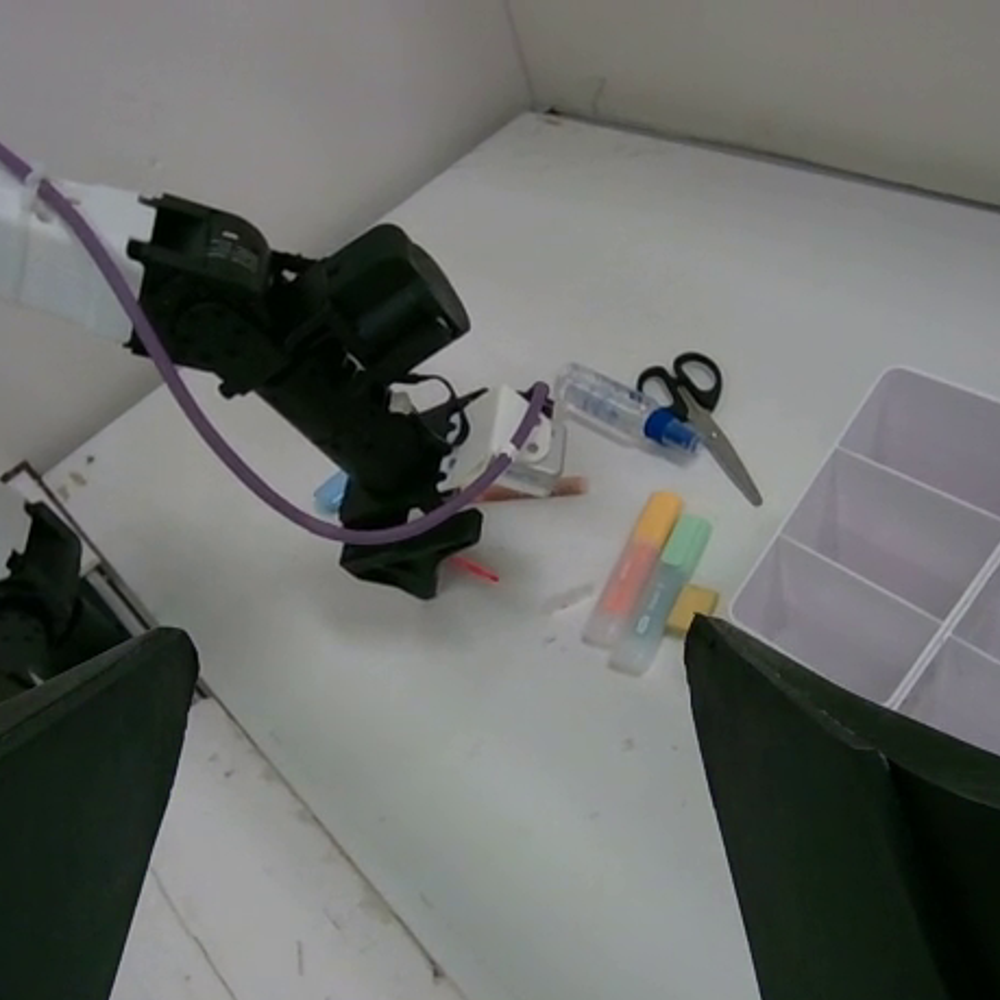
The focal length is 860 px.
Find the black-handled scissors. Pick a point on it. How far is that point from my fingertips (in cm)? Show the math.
Where the fingertips would meet: at (438, 639), depth ≈ 14.9 cm
Black-handled scissors: at (693, 380), depth ≈ 66.6 cm
Ahead = object depth - fingertip depth = 66.6 - 14.9 = 51.7 cm
Right of the fingertips ≈ 18.0 cm
Down from the fingertips ≈ -13.4 cm
Total distance = sqrt(ahead^2 + right^2 + down^2) = sqrt(51.7^2 + 18.0^2 + (-13.4)^2) = 56.4 cm
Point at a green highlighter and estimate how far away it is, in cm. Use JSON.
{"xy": [635, 652], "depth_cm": 53.2}
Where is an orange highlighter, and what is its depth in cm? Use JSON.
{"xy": [635, 565], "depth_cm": 56.1}
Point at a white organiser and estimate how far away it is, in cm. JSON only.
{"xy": [955, 539], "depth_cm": 42.3}
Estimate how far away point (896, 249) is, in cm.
69.4
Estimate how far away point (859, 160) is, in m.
0.778
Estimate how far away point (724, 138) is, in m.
0.880
